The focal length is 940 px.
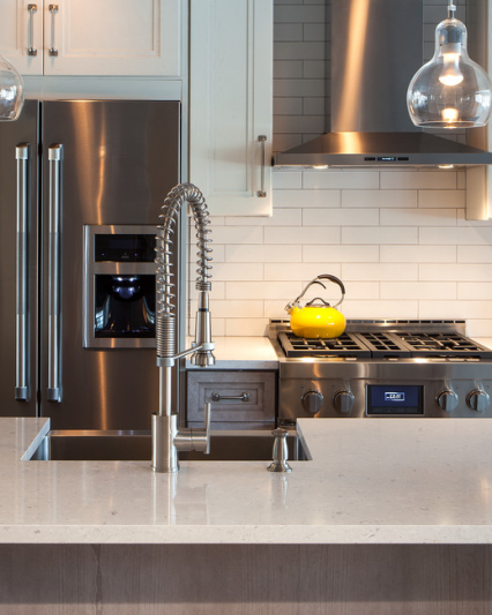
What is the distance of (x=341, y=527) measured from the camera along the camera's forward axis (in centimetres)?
164

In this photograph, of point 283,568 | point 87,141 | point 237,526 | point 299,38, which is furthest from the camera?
point 299,38

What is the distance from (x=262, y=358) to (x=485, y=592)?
170 cm

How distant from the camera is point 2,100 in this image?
188 cm

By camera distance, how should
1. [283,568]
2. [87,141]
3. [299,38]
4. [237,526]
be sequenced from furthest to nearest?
[299,38], [87,141], [283,568], [237,526]

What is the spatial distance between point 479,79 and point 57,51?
2.07 m

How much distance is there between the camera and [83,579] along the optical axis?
1907 millimetres

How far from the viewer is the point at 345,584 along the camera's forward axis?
194cm

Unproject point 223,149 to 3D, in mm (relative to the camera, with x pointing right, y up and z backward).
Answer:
(-91, 636, -3785)

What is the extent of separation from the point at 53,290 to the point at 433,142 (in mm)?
1602

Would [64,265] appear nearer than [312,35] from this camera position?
Yes

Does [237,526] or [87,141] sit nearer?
[237,526]

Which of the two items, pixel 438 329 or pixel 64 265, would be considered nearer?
pixel 64 265

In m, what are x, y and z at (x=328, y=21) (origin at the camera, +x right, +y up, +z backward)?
(0.35, 1.20, -3.97)

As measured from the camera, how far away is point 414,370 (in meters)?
3.53

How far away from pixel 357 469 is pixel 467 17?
2745mm

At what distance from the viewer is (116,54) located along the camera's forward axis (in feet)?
11.7

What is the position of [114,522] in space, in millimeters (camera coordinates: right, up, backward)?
(-228, -373, -1642)

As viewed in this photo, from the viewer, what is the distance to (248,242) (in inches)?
164

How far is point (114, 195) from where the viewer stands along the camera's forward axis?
137 inches

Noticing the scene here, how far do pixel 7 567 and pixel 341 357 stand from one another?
1.92m

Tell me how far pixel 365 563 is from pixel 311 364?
160 centimetres

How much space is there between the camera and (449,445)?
224 centimetres
